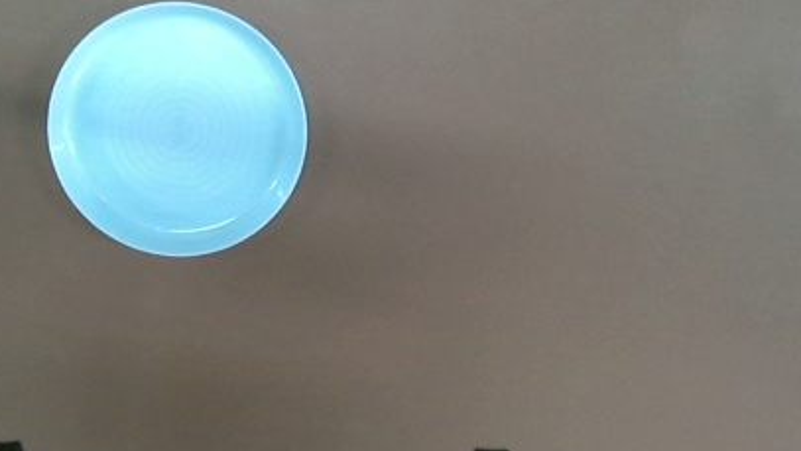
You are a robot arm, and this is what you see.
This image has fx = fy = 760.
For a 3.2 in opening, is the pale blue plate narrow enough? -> nope
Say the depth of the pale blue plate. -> approximately 22.1 in
